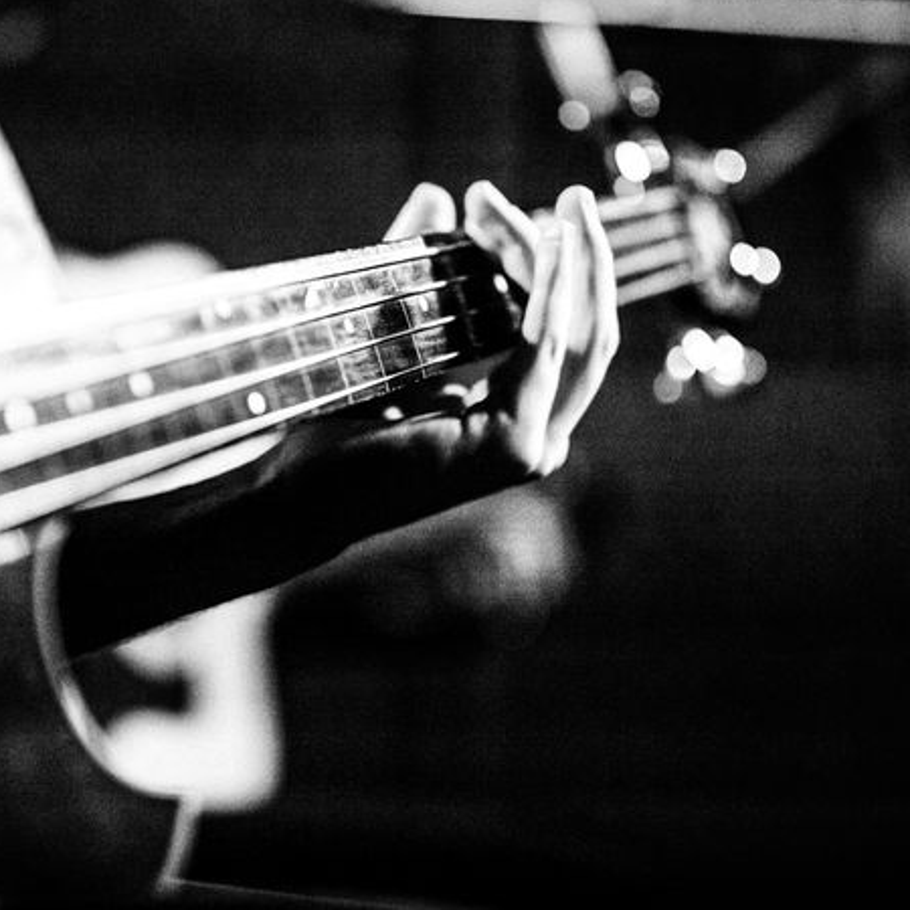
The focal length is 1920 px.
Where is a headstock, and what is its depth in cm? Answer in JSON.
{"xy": [682, 233], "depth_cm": 78.1}
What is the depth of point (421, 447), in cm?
60.1
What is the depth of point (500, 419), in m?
0.61
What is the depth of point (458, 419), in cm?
60.8
